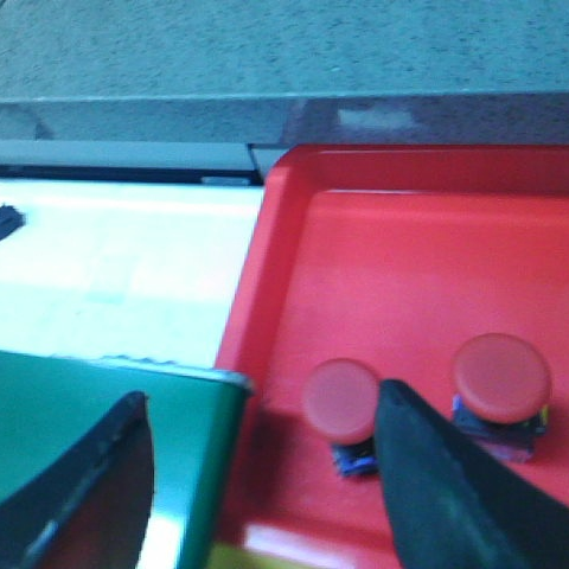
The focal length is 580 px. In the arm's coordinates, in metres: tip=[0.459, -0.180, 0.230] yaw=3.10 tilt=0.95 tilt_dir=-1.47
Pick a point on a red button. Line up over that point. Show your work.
Red button: at (502, 376)
Going straight down, the gripper lands at: (355, 556)
Offset right in the image ~ 0.071 m
Offset up in the image ~ 0.057 m
Image right, in the arm's axes = (cos(yaw), sin(yaw)) = (cos(3.10), sin(3.10)) = (-0.999, 0.042)
Image up, in the arm's axes = (-sin(yaw), cos(yaw)) = (-0.042, -0.999)
Move = offset right * image right + offset up * image up = 0.071 * (-0.999, 0.042) + 0.057 * (-0.042, -0.999) = (-0.073, -0.054) m
Goal = tip + move = (0.459, -0.180) + (-0.073, -0.054) = (0.386, -0.234) m
Distance to move = sqrt((-0.073)**2 + (-0.054)**2) = 0.091 m
Lined up to begin with (within 0.02 m)? 0.091 >= 0.02, so no
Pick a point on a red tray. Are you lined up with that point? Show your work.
Red tray: at (394, 254)
Going straight down, the gripper lands at: (355, 556)
Offset right in the image ~ 0.041 m
Offset up in the image ~ 0.173 m
Image right, in the arm's axes = (cos(yaw), sin(yaw)) = (cos(3.10), sin(3.10)) = (-0.999, 0.042)
Image up, in the arm's axes = (-sin(yaw), cos(yaw)) = (-0.042, -0.999)
Move = offset right * image right + offset up * image up = 0.041 * (-0.999, 0.042) + 0.173 * (-0.042, -0.999) = (-0.048, -0.171) m
Goal = tip + move = (0.459, -0.180) + (-0.048, -0.171) = (0.411, -0.351) m
Distance to move = sqrt((-0.048)**2 + (-0.171)**2) = 0.178 m
Lined up (within 0.02 m)? 0.178 >= 0.02, so no
